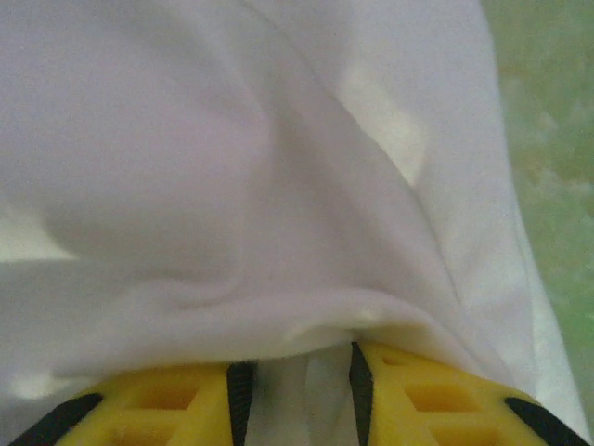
Which one is more in the foreground, the point at (574, 160) or the point at (155, 387)?
The point at (155, 387) is nearer.
Tell me if the point at (296, 225) is beyond 80 millimeters from the camera. Return a boolean.
true
what is distance of the point at (378, 129) to the camera
Its depth is about 108 millimeters.
